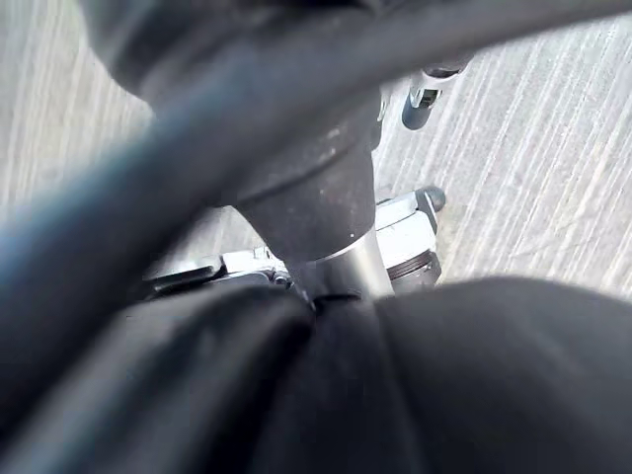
1. Find the depth of the point at (251, 115). (Unit: inches) Number only.
3.9
2. If you measured from the camera, would the point at (394, 161) or the point at (396, 358) be closer?
point at (396, 358)
3. the depth at the point at (37, 277) (inches)? Number only.
3.3
4. How much distance separates the camera from the point at (55, 100) (inches)? Number only.
23.6
5. Let me check the distance from the point at (55, 100) to the point at (251, 115). (Unit: inches) Number only.
29.6
6. How far into the scene is the point at (106, 301), counting from the camera (inches)? Number only.
3.6
